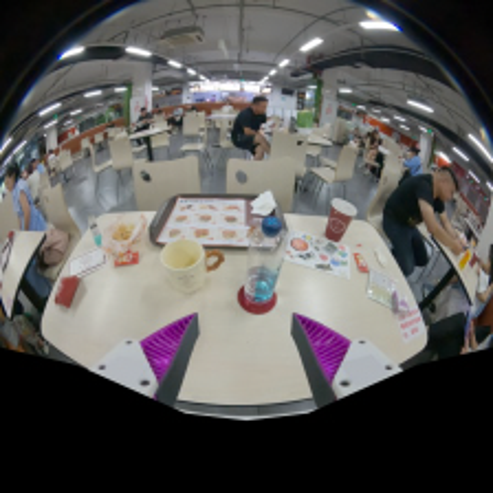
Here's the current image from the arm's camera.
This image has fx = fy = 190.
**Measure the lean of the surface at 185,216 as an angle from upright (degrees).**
Approximately 86 degrees

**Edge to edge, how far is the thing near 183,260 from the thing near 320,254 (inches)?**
Approximately 8.0 inches

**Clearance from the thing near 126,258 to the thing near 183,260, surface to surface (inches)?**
Approximately 5.0 inches

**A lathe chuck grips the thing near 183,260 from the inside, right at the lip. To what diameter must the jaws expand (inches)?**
Approximately 3.4 inches

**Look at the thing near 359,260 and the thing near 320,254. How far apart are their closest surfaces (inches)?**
Approximately 0.9 inches

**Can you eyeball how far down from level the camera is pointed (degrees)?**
Approximately 44 degrees

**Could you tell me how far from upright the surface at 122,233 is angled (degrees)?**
Approximately 80 degrees

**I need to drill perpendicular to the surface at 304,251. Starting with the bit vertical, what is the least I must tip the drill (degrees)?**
Approximately 1 degree

